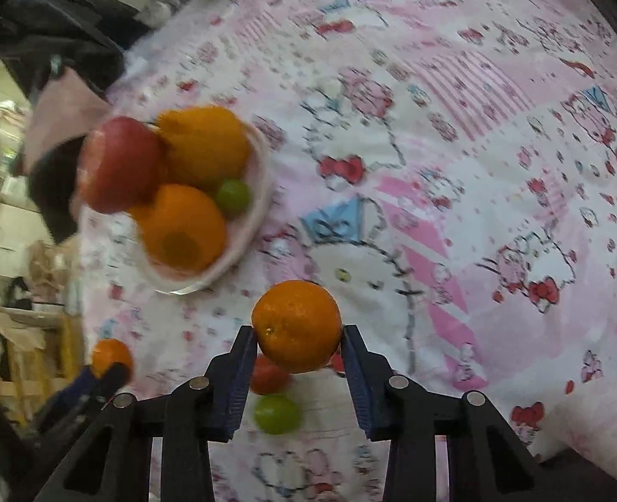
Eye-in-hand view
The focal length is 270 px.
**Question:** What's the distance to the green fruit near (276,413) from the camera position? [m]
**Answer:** 0.162 meters or so.

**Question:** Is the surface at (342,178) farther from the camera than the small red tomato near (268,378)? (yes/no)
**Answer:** Yes

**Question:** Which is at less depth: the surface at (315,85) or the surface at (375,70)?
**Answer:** The surface at (375,70).

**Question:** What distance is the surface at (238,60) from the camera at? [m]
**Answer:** 0.324 meters.

